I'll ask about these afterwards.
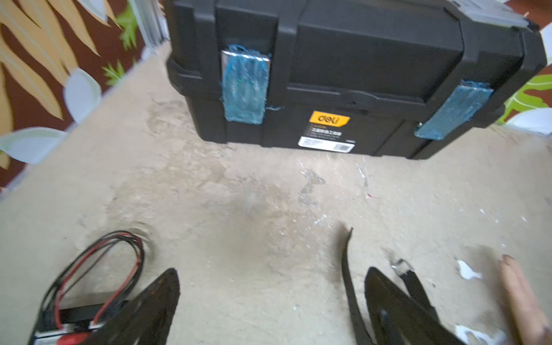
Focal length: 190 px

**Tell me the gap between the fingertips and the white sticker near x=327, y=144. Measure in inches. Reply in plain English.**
Close to 9.1 inches.

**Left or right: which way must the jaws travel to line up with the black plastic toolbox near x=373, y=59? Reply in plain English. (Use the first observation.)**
Hmm, right.

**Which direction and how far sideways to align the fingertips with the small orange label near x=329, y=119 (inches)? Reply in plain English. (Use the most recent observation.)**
Close to 2.8 inches right.

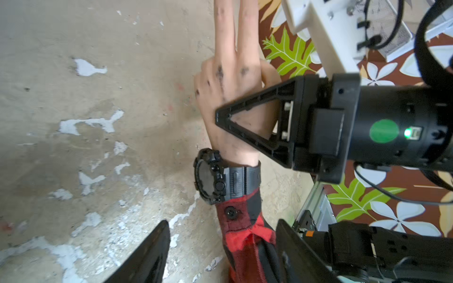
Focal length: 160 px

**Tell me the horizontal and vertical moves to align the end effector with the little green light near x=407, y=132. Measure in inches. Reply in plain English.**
I'd say 4.6 inches right and 1.8 inches up.

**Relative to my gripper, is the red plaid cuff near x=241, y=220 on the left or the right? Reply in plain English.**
Right, judging by the image.

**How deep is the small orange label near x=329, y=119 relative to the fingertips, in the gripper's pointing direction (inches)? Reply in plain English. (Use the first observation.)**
7.5 inches or so.

